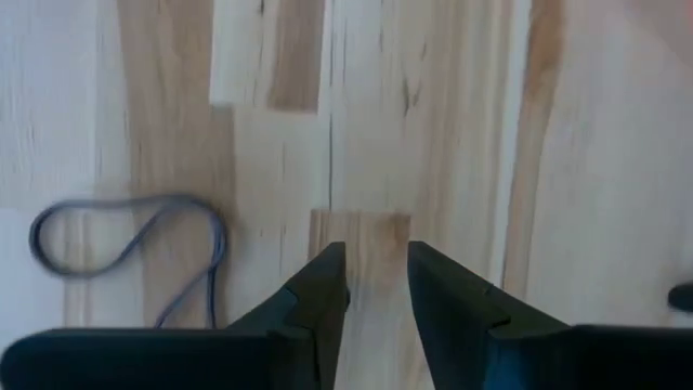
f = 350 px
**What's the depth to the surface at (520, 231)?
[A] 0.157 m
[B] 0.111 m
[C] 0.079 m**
A

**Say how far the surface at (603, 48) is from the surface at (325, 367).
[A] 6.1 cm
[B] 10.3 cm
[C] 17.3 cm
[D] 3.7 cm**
C

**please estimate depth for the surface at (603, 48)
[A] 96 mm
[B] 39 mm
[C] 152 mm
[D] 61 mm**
C

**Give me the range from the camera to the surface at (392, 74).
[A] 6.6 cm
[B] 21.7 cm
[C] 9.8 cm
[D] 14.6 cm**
D

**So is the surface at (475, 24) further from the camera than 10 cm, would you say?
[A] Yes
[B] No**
A

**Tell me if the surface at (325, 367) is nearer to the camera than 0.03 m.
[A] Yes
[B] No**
B

